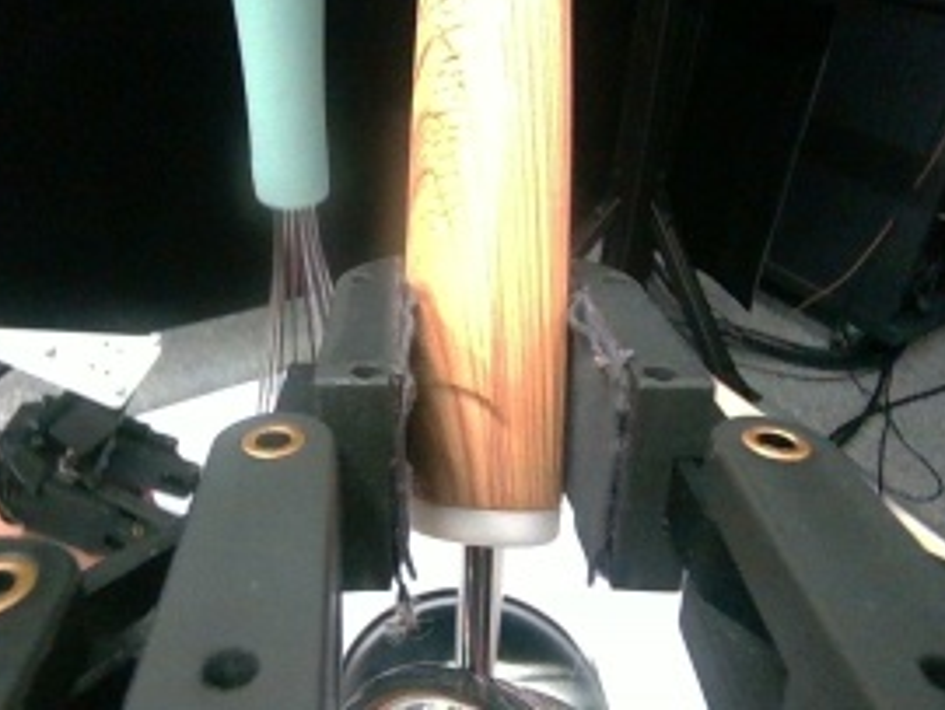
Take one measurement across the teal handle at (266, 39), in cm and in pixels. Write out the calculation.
True span ≈ 2.0 cm
Opposite edges: (238, 40), (318, 39)
Span in pixels = sqrt((318 - 238)^2 + (40 - 39)^2) = 80 px
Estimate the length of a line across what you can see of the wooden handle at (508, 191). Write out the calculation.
True span ≈ 2.3 cm
Opposite edges: (412, 189), (569, 193)
Span in pixels = sqrt((569 - 412)^2 + (193 - 189)^2) = 157 px
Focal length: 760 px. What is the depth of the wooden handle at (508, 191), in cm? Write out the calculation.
Distance from the camera = focal length * true span / span in pixels = 760 * 2.3 / 157 = 11.1 cm
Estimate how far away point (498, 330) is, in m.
0.10
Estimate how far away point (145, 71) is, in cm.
117.1
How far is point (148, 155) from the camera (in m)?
1.24
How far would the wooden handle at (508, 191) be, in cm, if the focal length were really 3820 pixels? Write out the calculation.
Distance from the camera = focal length * true span / span in pixels = 3820 * 2.3 / 157 = 56.0 cm
